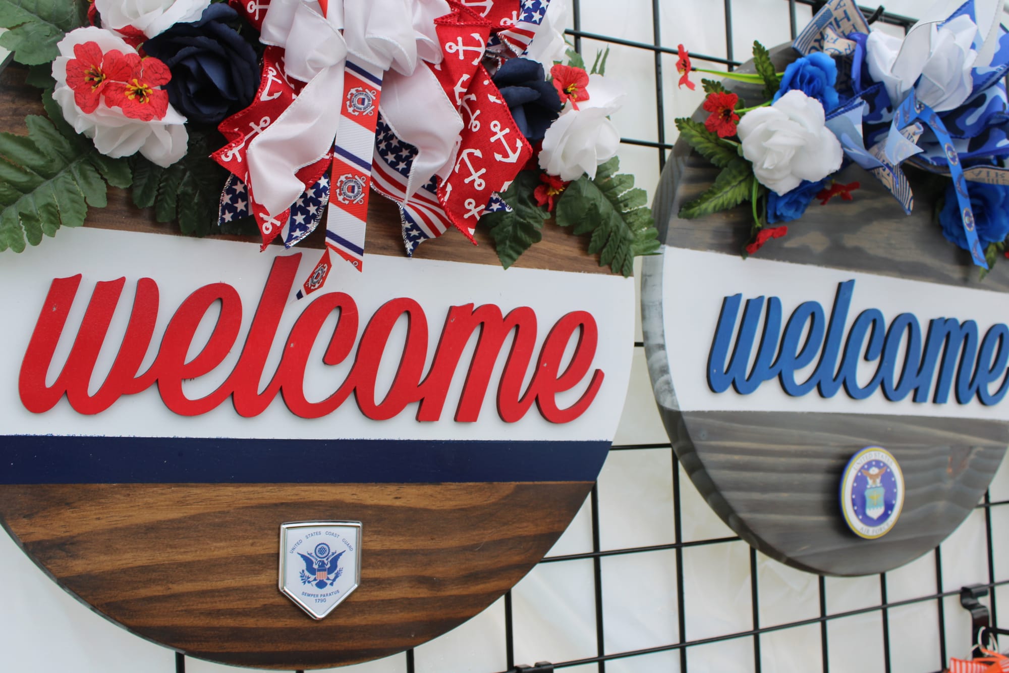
Q1. What's the camera's distance to the american flag ribbon at (394, 189)? Use a full sentence.
A1. From the look of it, the american flag ribbon at (394, 189) is 538 millimeters from the camera.

Q2. I'd like to know which is nearer the camera: the red welcome lettering at (300, 352) or the blue camouflage ribbon at (952, 159). Use a full sentence.
A2. Looking at the red welcome lettering at (300, 352) and the blue camouflage ribbon at (952, 159), the camera sits closer to the red welcome lettering.

Q3. The american flag ribbon at (394, 189) to the point at (875, 411), how far? Use a full sentence.
A3. The real-world distance between the american flag ribbon at (394, 189) and the point at (875, 411) is approximately 449 millimeters.

Q4. Tell me the distance between the camera and the coast guard striped ribbon at (350, 171). Use a full sentence.
A4. The camera sees the coast guard striped ribbon at (350, 171) at a depth of 500 millimeters.

Q5. From the camera, how far is the point at (555, 207)? Use a full sentence.
A5. From the look of it, the point at (555, 207) is 590 millimeters from the camera.

Q6. For this image, is the point at (926, 197) less than 1600 millimeters away from the camera?
A6. yes

Q7. If I'm looking through this camera, how far away is the point at (890, 262)? Use a full sentence.
A7. Relative to the camera, the point at (890, 262) sits at a depth of 743 millimeters.

Q8. what depth is the point at (875, 411) at
Use a full sentence.
A8. The point at (875, 411) appears at a camera distance of 726 millimeters.

